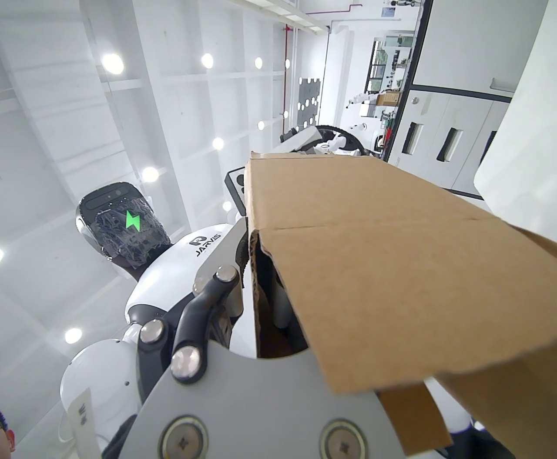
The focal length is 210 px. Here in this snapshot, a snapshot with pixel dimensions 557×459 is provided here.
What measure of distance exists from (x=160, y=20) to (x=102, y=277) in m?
4.675

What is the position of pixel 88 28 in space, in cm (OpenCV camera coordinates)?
(-269.6, -289.5, 276.7)

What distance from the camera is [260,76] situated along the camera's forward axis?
17.961 ft

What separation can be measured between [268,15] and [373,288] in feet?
23.723

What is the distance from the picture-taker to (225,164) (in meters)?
5.077

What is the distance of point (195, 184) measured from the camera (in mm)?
4554

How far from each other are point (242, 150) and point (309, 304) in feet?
18.905

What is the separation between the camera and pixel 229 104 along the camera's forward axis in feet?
16.025

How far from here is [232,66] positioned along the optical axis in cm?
476.8

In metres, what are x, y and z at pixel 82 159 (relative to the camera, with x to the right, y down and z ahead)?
(-2.838, -0.956, 3.040)

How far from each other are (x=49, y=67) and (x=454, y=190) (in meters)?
4.543

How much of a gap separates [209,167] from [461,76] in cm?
464.0

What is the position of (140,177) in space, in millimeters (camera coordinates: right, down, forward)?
(-2396, -835, 3815)

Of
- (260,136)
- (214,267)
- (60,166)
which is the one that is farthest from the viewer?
(260,136)

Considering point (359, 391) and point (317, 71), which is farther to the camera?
point (317, 71)

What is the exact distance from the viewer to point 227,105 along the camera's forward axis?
482.9 cm

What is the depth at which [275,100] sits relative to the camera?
6.241 meters

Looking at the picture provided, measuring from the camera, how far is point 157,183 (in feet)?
13.430

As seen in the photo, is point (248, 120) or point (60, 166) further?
point (248, 120)

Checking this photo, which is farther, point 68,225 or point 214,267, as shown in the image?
point 68,225

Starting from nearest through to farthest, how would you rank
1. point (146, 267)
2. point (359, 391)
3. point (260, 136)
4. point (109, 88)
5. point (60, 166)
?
point (359, 391)
point (146, 267)
point (60, 166)
point (109, 88)
point (260, 136)

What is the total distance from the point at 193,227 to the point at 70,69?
3168 mm

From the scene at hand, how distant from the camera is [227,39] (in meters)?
4.520
